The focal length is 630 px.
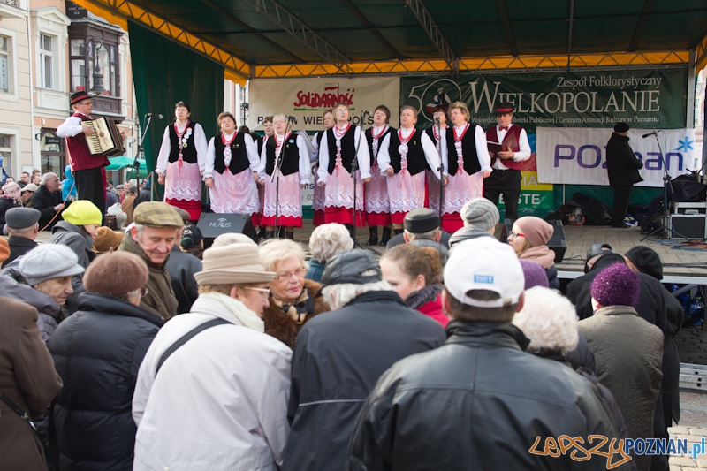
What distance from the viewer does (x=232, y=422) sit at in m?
1.80

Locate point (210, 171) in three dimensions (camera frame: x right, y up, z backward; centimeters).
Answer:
(-180, 80, -795)

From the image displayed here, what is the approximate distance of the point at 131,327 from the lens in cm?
228

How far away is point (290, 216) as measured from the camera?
311 inches

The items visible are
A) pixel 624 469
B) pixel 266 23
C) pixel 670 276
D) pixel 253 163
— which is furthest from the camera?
pixel 266 23

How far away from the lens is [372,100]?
11.7 m

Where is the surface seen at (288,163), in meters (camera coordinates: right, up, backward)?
(-0.81, 0.89, -7.80)

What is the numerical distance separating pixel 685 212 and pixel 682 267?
2217 mm

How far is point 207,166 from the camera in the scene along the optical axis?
7.95 meters

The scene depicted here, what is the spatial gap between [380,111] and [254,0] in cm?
245

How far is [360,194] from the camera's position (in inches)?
311

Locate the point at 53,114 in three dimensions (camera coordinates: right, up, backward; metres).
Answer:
(-10.37, 4.18, -21.73)

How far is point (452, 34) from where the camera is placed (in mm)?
9688

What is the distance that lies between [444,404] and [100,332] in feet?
4.76

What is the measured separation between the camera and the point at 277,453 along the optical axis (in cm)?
188

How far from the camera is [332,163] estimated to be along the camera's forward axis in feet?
25.7

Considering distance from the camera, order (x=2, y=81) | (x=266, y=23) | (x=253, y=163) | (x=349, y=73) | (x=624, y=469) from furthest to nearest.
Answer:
(x=2, y=81) > (x=349, y=73) > (x=266, y=23) > (x=253, y=163) > (x=624, y=469)

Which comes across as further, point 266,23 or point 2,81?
point 2,81

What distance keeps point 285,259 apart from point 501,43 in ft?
28.3

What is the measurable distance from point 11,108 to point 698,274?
2046 cm

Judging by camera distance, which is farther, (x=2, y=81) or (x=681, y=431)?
(x=2, y=81)

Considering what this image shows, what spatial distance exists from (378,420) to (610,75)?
34.8 feet

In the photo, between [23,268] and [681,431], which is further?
[681,431]
